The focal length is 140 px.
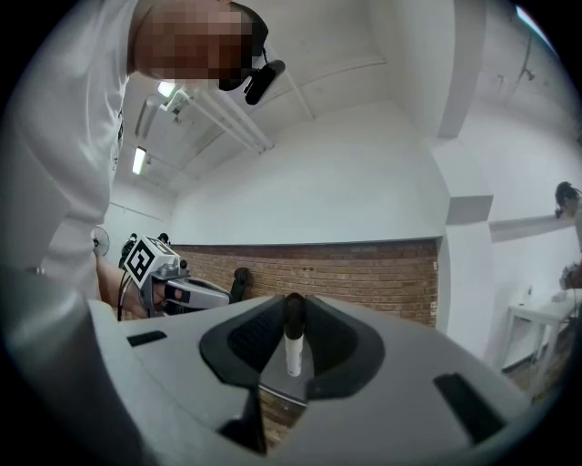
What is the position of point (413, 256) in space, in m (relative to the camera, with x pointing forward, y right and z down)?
(0.853, 0.919, 0.200)

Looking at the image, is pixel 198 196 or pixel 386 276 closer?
pixel 386 276

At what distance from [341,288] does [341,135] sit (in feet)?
5.04

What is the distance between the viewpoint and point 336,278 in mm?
1108

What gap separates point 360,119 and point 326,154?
0.61 metres

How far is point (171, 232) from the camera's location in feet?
10.75

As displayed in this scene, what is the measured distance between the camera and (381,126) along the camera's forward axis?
1055 millimetres

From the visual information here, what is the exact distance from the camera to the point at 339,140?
126.0 centimetres

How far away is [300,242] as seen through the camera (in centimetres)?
120.0

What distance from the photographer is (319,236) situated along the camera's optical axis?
3.707ft

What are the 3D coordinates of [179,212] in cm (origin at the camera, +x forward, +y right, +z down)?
(321.1, -323.1, -50.3)

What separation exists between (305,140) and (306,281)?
1593mm

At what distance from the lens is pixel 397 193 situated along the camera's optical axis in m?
0.89

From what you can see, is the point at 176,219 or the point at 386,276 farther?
the point at 176,219

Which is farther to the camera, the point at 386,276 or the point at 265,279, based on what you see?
the point at 265,279

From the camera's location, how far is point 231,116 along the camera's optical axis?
4.378 feet

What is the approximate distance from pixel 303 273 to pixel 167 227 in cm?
470.6
